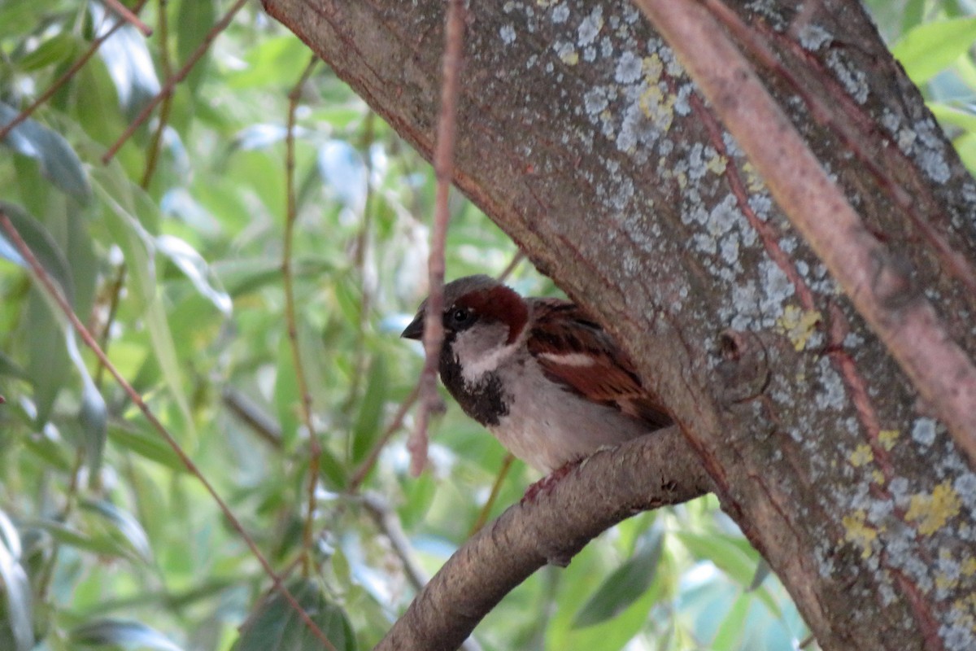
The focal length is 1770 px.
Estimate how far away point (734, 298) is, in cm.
50.7
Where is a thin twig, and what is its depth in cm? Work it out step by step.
Position in the image: (293, 312)
Edges: (308, 574), (312, 54)
Size in pixels = sqrt((312 - 308)^2 + (574 - 54)^2) = 520 px
Actual size ≈ 21.6 cm
Distance from the camera = focal length * actual size / size in pixels = 1770 * 21.6 / 520 = 73.5 cm
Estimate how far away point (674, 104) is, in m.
0.521
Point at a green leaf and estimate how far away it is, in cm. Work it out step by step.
Position in the image: (142, 279)
Edges: (109, 172), (191, 439)
Size in pixels = sqrt((191 - 109)^2 + (439 - 172)^2) = 279 px
Actual size ≈ 10.8 cm
Distance from the camera = focal length * actual size / size in pixels = 1770 * 10.8 / 279 = 68.5 cm
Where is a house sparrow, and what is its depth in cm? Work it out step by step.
Position in the image: (538, 373)
Edges: (423, 303), (639, 435)
Size in pixels = sqrt((639 - 423)^2 + (435 - 303)^2) = 253 px
Actual size ≈ 10.5 cm
Distance from the camera = focal length * actual size / size in pixels = 1770 * 10.5 / 253 = 73.5 cm
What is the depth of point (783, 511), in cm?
49.9
